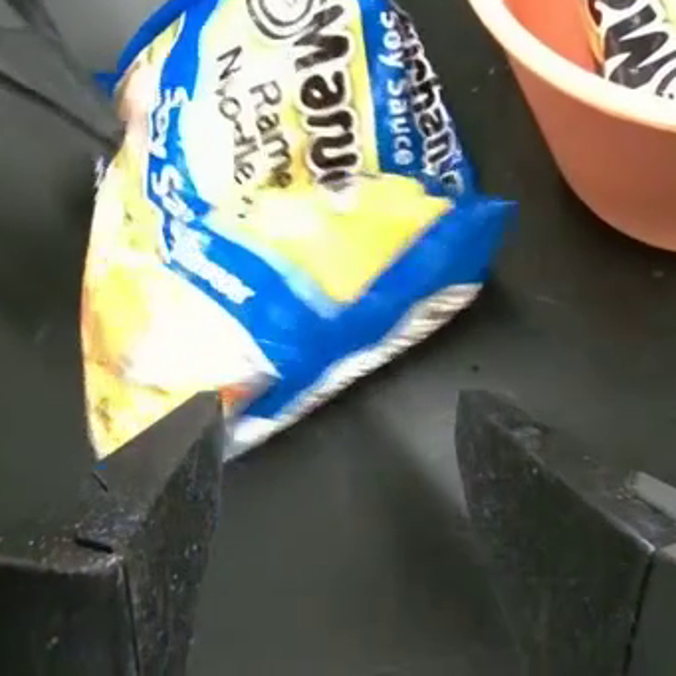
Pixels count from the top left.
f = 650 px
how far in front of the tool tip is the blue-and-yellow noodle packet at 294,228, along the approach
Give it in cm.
It's 4.8 cm.
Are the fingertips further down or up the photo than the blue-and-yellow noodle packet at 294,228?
The fingertips are further down in the photo.
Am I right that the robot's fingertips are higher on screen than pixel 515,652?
Yes.
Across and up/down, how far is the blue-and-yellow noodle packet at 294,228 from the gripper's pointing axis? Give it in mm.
Aligning the claw with the blue-and-yellow noodle packet at 294,228 in the gripper frame takes 10 mm left and 23 mm up.
